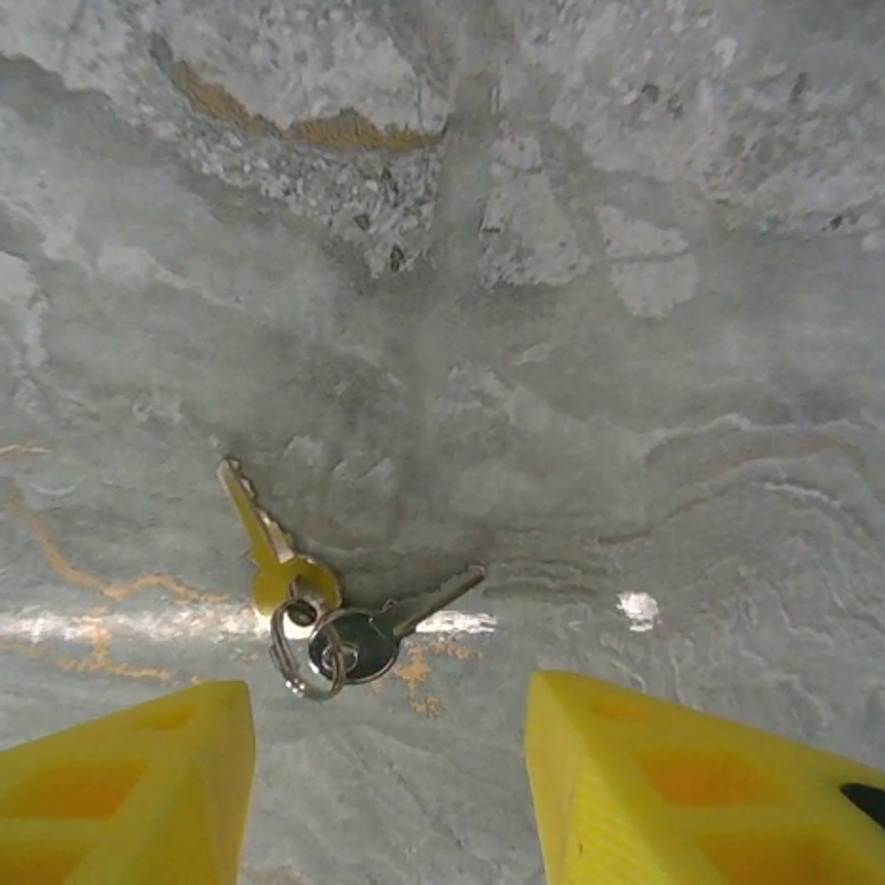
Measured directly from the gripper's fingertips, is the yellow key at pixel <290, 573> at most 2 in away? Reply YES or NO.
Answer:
YES
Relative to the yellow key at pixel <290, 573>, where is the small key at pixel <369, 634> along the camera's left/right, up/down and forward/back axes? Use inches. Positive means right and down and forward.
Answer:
+0.5, +0.4, +0.0
